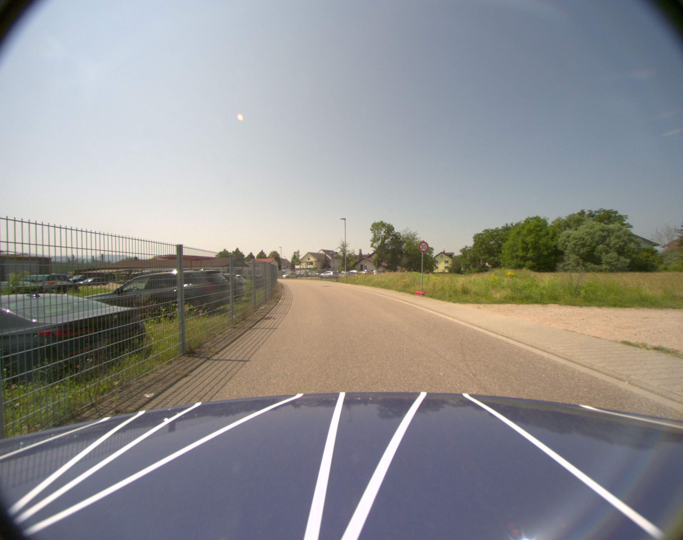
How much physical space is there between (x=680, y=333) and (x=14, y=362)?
11304mm

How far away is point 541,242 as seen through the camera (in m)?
42.4

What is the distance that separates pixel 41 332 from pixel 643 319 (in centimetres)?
1296

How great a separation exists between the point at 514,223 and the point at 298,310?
60.1 meters

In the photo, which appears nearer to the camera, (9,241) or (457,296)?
(9,241)

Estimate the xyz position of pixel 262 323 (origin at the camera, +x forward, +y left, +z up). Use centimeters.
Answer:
(812, 272, -173)

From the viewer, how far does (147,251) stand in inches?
148

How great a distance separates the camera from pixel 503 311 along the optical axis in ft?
26.5

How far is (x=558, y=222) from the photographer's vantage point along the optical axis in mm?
47627

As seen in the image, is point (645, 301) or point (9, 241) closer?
point (9, 241)

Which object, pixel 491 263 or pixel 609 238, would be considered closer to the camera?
pixel 609 238

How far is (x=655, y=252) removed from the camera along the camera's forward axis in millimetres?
41985

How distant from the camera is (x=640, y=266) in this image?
40.3 metres

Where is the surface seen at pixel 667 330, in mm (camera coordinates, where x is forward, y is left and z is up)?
(5733, -7755, -1383)

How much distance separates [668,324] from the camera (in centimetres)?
637

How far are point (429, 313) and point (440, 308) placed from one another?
103 cm

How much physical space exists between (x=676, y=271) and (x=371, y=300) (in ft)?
186

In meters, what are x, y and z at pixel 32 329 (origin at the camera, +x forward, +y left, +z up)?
(2.31, 3.00, -0.55)

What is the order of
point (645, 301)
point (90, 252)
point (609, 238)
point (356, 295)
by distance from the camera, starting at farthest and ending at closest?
point (609, 238)
point (356, 295)
point (645, 301)
point (90, 252)

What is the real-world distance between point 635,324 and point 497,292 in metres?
4.42

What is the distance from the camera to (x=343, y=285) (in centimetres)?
2527

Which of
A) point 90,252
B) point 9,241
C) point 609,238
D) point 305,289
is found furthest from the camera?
point 609,238

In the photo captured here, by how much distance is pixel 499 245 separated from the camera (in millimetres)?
53657
